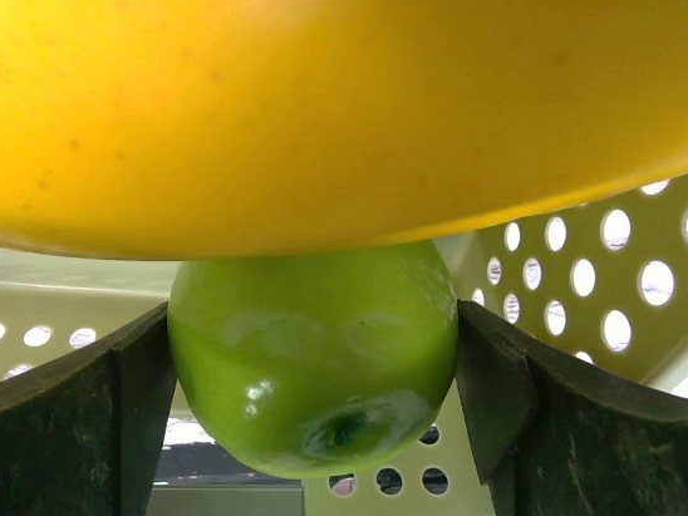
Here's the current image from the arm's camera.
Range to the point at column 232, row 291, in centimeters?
Approx. 10.9 centimeters.

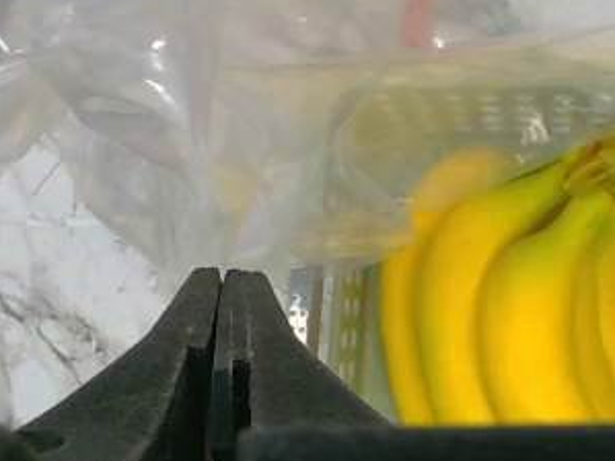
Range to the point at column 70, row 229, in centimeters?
Approx. 46.7 centimeters.

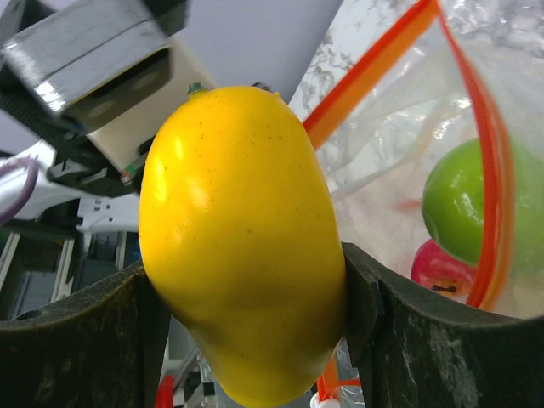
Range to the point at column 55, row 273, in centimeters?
Approx. 245.6 centimeters.

